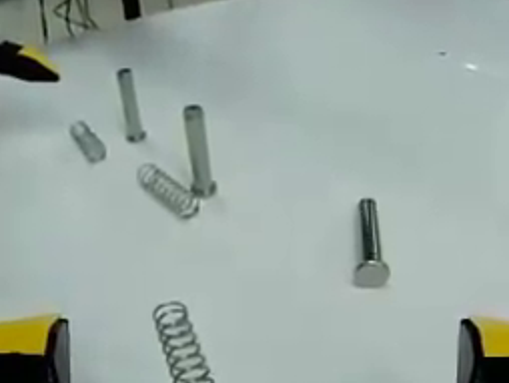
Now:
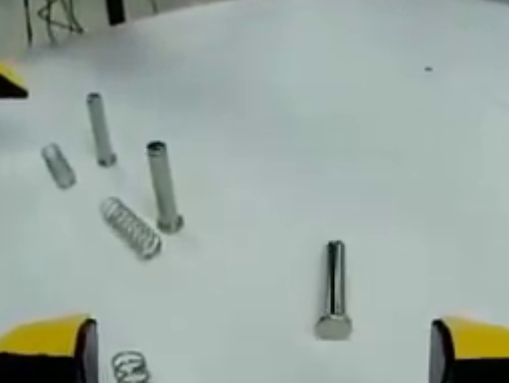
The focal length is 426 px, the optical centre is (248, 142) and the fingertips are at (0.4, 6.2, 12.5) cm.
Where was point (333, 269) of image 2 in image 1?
[366, 223]
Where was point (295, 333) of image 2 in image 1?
[330, 283]
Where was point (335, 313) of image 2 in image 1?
[373, 260]
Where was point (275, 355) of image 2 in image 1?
[310, 306]
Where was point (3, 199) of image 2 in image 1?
[32, 176]
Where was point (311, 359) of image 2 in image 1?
[347, 308]
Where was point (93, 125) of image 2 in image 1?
[123, 101]
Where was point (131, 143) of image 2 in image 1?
[162, 115]
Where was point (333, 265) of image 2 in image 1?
[366, 220]
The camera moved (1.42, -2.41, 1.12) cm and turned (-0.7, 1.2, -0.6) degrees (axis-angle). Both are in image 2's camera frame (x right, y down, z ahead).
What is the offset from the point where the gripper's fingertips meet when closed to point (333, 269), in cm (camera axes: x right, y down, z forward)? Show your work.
Match in image 1: (366, 223)
Lens distortion: small
With the camera's turn undone = (366, 223) rotated by (0.7, -1.2, 0.6) degrees = (355, 218)
Shift in y = 218 − 269 = -51 px
Pixels from centre = 218 − 142 = 76 px
Depth = (focal length × move down − pixels from centre × move ahead) / shift = (426 × (-2.41) − 76 × 1.12) / (-51) = (-1026.66 − 85.12) / (-51) = -1111.78 / (-51) = 21.8 cm
Right of the camera ≈ 4.6 cm
Down from the camera ≈ 6.8 cm
Offset = (right, down, depth) − fingertips = (4.6, 6.8, 21.8) − (0.4, 6.2, 12.5) = (4.2, 0.6, 9.3) cm
Between the fingers? no
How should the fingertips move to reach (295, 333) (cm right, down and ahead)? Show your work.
Match in image 1: (330, 283)
Lens distortion: too large to triangulate
Estimated depth ≈ 18.9 cm
Right of the camera ≈ 2.3 cm
Down from the camera ≈ 9.2 cm
Offset = (right, down, depth) − fingertips = (2.3, 9.2, 18.9) − (0.4, 6.2, 12.5) = (1.9, 3.0, 6.4) cm
Between the fingers? no
